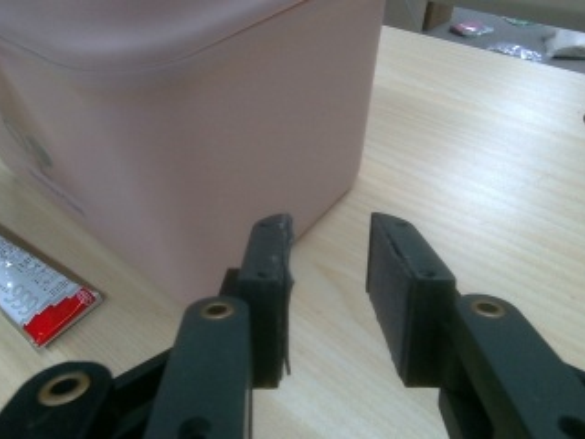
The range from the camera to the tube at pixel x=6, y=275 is 20 cm.
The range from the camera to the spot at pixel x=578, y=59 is 181 cm.
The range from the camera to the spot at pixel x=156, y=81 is 11 cm.
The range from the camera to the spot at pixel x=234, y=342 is 6 cm.
